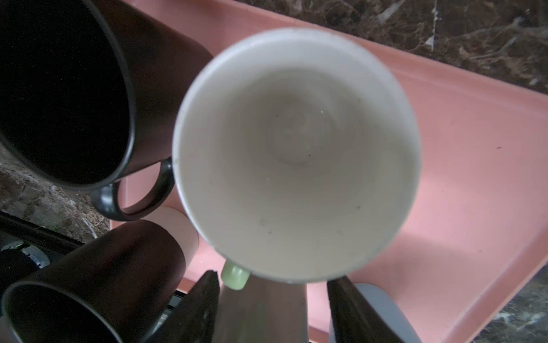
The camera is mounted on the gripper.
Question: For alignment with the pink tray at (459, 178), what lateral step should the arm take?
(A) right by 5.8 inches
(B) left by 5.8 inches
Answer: A

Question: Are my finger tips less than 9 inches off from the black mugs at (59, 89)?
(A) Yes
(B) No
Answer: A

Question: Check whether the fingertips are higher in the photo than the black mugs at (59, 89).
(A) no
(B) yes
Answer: A

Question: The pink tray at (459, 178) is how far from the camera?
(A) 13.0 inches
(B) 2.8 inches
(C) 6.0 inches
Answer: C

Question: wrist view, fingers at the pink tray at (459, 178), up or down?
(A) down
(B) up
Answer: B

